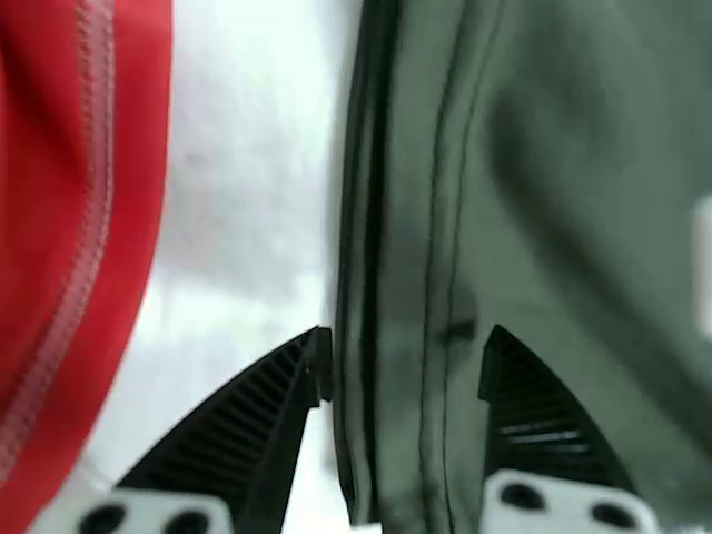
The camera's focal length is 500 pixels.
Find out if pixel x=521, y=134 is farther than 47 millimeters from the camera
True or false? true
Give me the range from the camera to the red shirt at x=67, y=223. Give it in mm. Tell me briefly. Somewhere near 105 millimeters.
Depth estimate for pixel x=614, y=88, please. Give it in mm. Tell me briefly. 113 millimeters, roughly.
